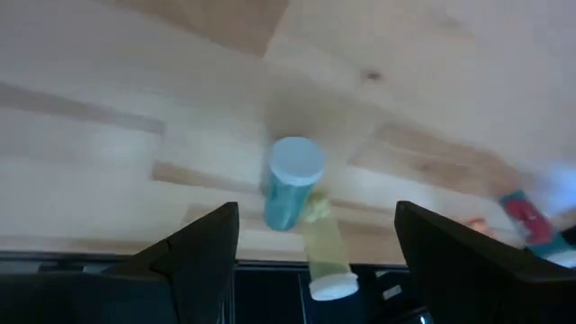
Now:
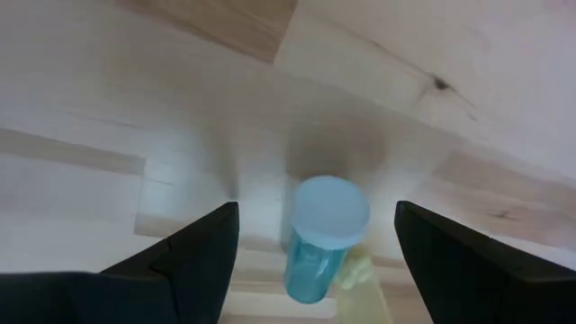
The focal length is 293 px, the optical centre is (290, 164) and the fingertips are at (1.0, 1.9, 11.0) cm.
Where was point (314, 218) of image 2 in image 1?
[285, 165]
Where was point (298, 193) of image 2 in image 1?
[274, 149]
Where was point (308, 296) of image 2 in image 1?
[283, 225]
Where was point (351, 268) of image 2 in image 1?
[314, 207]
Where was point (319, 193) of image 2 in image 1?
[289, 149]
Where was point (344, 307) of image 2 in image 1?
[308, 234]
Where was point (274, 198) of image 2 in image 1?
[256, 152]
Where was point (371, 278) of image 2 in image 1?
[329, 215]
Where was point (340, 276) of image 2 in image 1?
[306, 213]
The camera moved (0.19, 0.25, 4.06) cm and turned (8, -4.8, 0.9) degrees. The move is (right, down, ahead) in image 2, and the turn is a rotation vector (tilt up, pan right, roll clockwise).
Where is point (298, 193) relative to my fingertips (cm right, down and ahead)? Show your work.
Same point in image 1: (274, 149)
Lens distortion: small
Without the rotation = (274, 149) rotated by (-8, 4.8, -0.9) degrees = (299, 190)
Shift in y = 190 - 193 = -3 px, too small to triangulate
Depth by eye ~ 10.1 cm
Right of the camera = (x - centre x) * depth / focal length = (298 - 290) * 10.1 / 293 = 0.3 cm
Down from the camera = (y - centre y) * depth / focal length = (193 - 164) * 10.1 / 293 = 1.0 cm
Offset = (right, down, depth) - fingertips = (0.3, 1.0, 10.1) - (1.0, 1.9, 11.0) = (-0.7, -0.9, -0.9) cm
Between the fingers? maybe
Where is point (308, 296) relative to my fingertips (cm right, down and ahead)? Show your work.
Same point in image 1: (283, 225)
Lens distortion: small
Without the rotation = (283, 225) rotated by (-8, 4.8, -0.9) degrees = (309, 269)
Shift in y = 269 - 296 = -27 px
Pixels from centre = 269 - 164 = 105 px
Depth = (focal length * move down - pixels from centre * move ahead) / shift = (293 * 0.25 - 105 * 4.06) / (-27) = (73.25 - 426.3) / (-27) = -353.05 / (-27) = 13.1 cm
Right of the camera = (x - centre x) * depth / focal length = (308 - 290) * 13.1 / 293 = 0.8 cm
Down from the camera = (y - centre y) * depth / focal length = (296 - 164) * 13.1 / 293 = 5.9 cm
Offset = (right, down, depth) - fingertips = (0.8, 5.9, 13.1) - (1.0, 1.9, 11.0) = (-0.2, 4.0, 2.1) cm
Between the fingers? no
